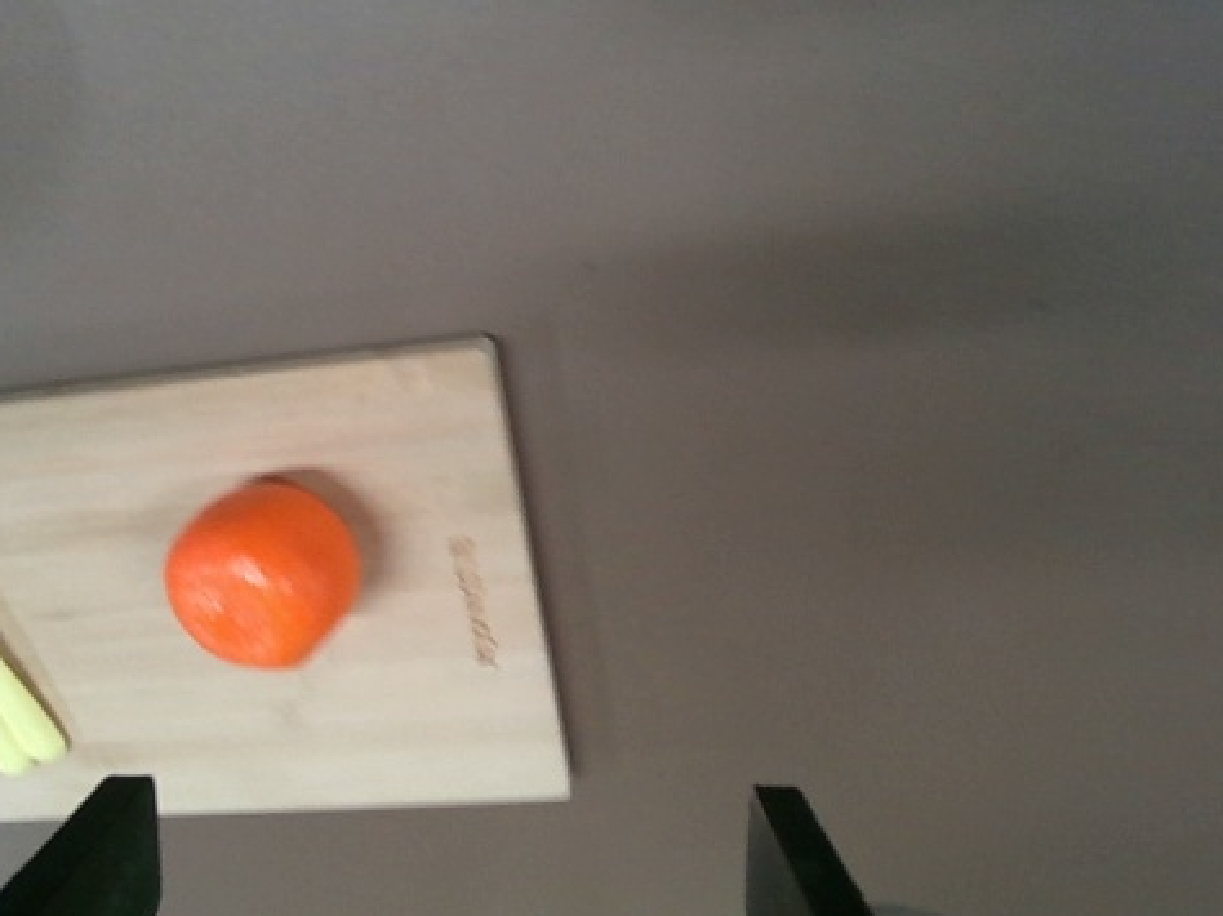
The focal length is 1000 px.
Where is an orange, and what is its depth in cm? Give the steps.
Position in the image: (264, 566)
Edges: (196, 640), (329, 507)
Apparent size = √((329 - 196)² + (640 - 507)²) = 188 px
Physical size ≈ 7.2 cm
Depth = focal length · physical size / apparent size = 1000 · 7.2 / 188 = 38.3 cm
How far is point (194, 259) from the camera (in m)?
0.391
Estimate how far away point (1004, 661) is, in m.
0.450
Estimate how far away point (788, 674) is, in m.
0.463
